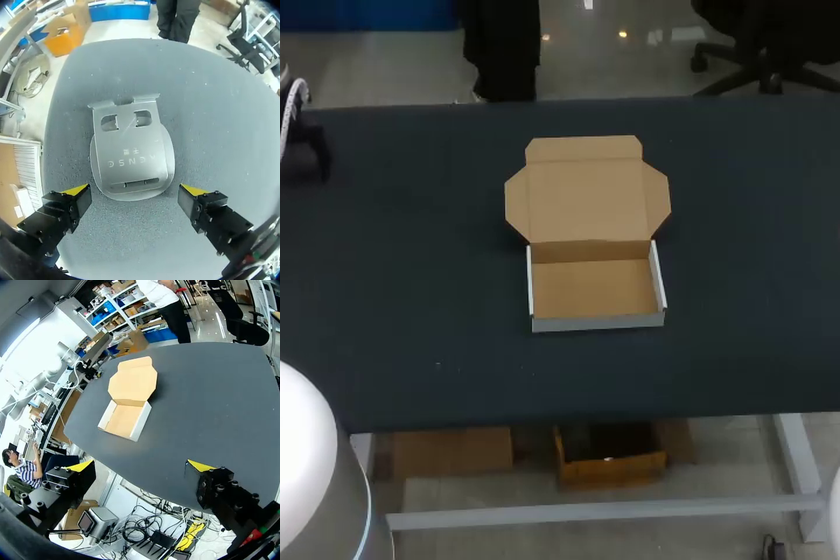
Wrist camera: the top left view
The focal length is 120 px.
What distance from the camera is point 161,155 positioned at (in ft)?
0.346

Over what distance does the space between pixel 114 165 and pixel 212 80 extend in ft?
0.577

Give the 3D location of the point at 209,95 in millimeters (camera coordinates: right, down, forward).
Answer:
(94, -60, 140)

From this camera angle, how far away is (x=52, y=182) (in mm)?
114

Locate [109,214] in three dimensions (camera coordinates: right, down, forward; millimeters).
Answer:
(-33, 83, 116)

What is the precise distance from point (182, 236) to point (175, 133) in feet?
0.435

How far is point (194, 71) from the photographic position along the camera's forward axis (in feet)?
0.472

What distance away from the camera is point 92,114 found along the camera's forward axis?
0.127 metres

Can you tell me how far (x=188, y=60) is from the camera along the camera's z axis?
0.480 feet

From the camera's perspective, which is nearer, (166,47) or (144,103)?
(144,103)

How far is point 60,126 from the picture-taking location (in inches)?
4.85

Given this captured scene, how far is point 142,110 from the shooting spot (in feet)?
0.358

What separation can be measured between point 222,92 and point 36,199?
124.8cm

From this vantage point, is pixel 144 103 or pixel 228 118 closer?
pixel 144 103

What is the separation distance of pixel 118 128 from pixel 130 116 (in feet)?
0.048

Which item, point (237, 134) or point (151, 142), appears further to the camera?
point (237, 134)

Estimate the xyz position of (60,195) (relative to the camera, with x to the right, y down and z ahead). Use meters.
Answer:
(-0.057, 0.040, 0.068)

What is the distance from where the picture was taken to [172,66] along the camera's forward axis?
142mm

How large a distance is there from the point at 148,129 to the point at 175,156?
46 millimetres

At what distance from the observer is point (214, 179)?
12.8 cm
